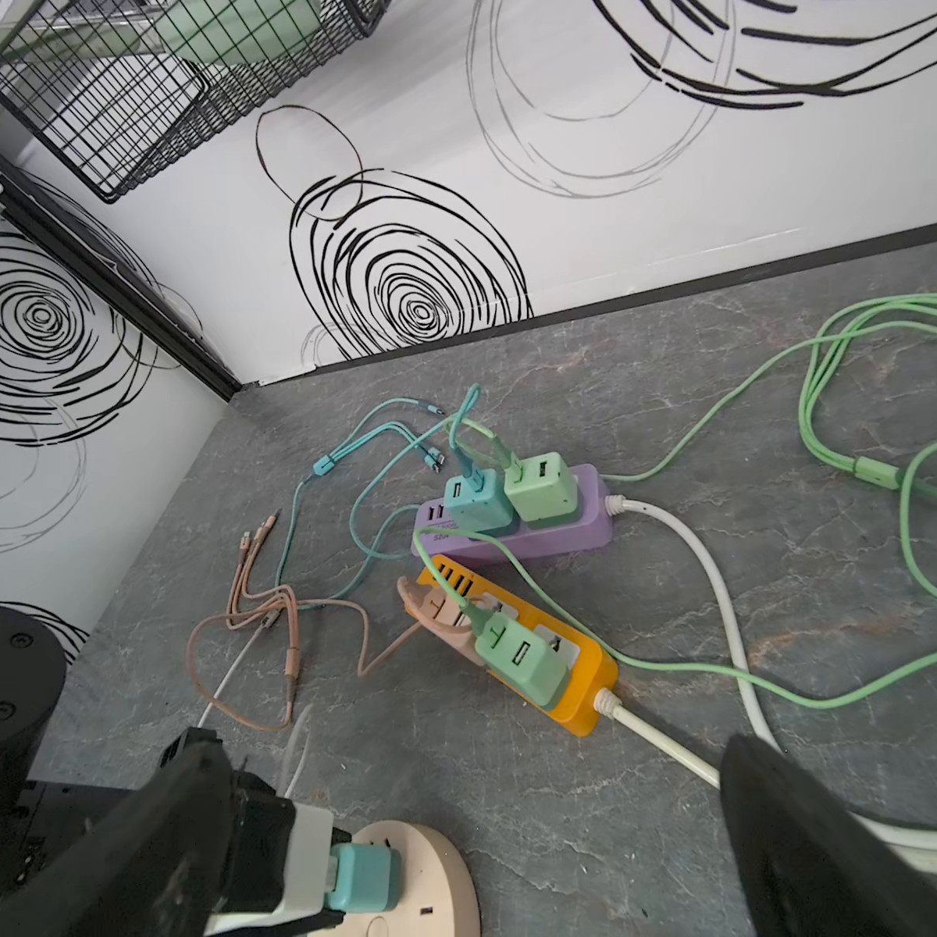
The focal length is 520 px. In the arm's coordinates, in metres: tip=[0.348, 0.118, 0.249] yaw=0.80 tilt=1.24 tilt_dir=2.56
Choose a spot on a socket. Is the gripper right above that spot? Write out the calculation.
Socket: at (430, 867)
Spot straight below the gripper: (708, 882)
Error right in the picture ≈ -0.142 m
Error up in the picture ≈ 0.010 m
Picture right, in the arm's axes = (cos(yaw), sin(yaw)) = (cos(0.80), sin(0.80)) = (0.697, 0.717)
Picture up, in the arm's axes = (-sin(yaw), cos(yaw)) = (-0.717, 0.697)
Move = error right * picture right + error up * picture up = -0.142 * (0.697, 0.717) + 0.010 * (-0.717, 0.697) = (-0.106, -0.095) m
Goal = tip + move = (0.348, 0.118) + (-0.106, -0.095) = (0.242, 0.023) m
Distance to move = sqrt((-0.106)^2 + (-0.095)^2) = 0.142 m
Lined up (within 0.02 m)? 0.142 >= 0.02, so no
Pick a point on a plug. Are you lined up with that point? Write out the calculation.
Plug: at (362, 879)
Spot straight below the gripper: (708, 882)
Error right in the picture ≈ -0.158 m
Error up in the picture ≈ 0.003 m
Picture right, in the arm's axes = (cos(yaw), sin(yaw)) = (cos(0.80), sin(0.80)) = (0.697, 0.717)
Picture up, in the arm's axes = (-sin(yaw), cos(yaw)) = (-0.717, 0.697)
Move = error right * picture right + error up * picture up = -0.158 * (0.697, 0.717) + 0.003 * (-0.717, 0.697) = (-0.112, -0.111) m
Goal = tip + move = (0.348, 0.118) + (-0.112, -0.111) = (0.236, 0.007) m
Distance to move = sqrt((-0.112)^2 + (-0.111)^2) = 0.158 m
Lined up (within 0.02 m)? 0.158 >= 0.02, so no
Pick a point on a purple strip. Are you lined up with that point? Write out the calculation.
Purple strip: at (525, 538)
Spot straight below the gripper: (708, 882)
Error right in the picture ≈ -0.068 m
Error up in the picture ≈ 0.188 m
Picture right, in the arm's axes = (cos(yaw), sin(yaw)) = (cos(0.80), sin(0.80)) = (0.697, 0.717)
Picture up, in the arm's axes = (-sin(yaw), cos(yaw)) = (-0.717, 0.697)
Move = error right * picture right + error up * picture up = -0.068 * (0.697, 0.717) + 0.188 * (-0.717, 0.697) = (-0.182, 0.082) m
Goal = tip + move = (0.348, 0.118) + (-0.182, 0.082) = (0.166, 0.200) m
Distance to move = sqrt((-0.182)^2 + 0.082^2) = 0.200 m
Lined up (within 0.02 m)? 0.200 >= 0.02, so no
